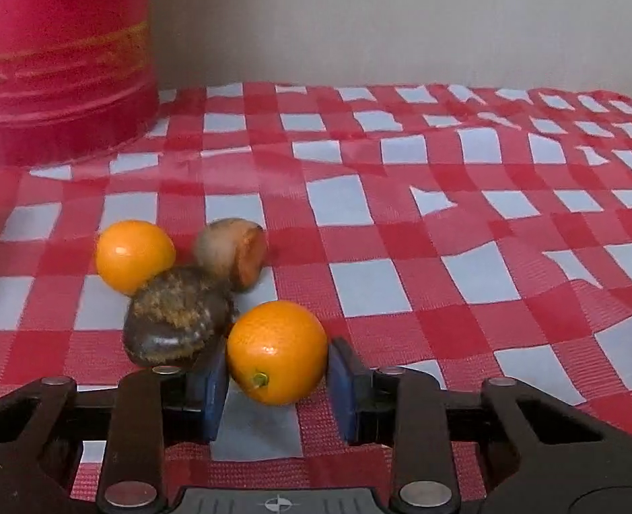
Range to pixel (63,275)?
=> Approx. 212 millimeters.
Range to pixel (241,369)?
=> Approx. 138 millimeters.
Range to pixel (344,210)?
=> Approx. 268 millimeters.
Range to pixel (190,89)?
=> Approx. 400 millimeters.
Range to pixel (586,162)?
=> Approx. 340 millimeters.
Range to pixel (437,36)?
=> Approx. 445 millimeters.
